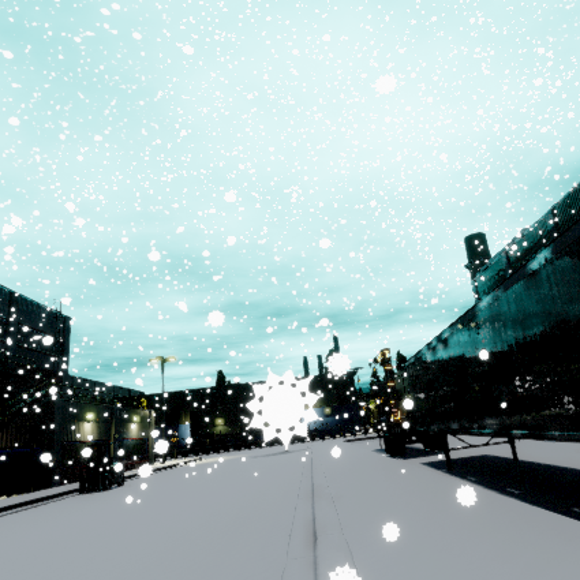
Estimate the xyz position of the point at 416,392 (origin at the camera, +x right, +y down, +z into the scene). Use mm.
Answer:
(4925, 4002, 16111)

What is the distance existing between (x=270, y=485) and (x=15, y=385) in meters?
31.0

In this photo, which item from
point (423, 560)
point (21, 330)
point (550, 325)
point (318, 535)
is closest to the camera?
point (423, 560)

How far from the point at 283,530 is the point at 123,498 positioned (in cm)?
1163

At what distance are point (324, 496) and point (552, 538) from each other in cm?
521

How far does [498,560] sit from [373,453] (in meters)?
15.8

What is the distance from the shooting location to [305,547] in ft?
18.7

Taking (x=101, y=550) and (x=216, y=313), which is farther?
(x=101, y=550)

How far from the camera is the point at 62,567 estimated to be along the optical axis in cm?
713

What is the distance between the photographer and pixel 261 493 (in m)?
12.7

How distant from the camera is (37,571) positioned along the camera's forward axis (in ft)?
23.4

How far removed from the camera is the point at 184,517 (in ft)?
33.5

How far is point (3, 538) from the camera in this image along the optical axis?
11103 mm

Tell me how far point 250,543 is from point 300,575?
2.40 meters

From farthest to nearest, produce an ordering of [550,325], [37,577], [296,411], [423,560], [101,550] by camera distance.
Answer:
[101,550] > [37,577] > [550,325] > [423,560] > [296,411]

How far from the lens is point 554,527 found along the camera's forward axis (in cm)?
421

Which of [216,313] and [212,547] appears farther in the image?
[212,547]

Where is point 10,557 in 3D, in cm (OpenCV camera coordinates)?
(-509, 499, 857)

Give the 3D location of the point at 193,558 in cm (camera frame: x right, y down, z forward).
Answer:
(-136, 393, 640)

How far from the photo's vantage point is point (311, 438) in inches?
2546

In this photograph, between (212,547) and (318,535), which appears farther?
(212,547)

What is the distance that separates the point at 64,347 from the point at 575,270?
4695 centimetres

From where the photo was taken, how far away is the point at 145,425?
41.1 meters
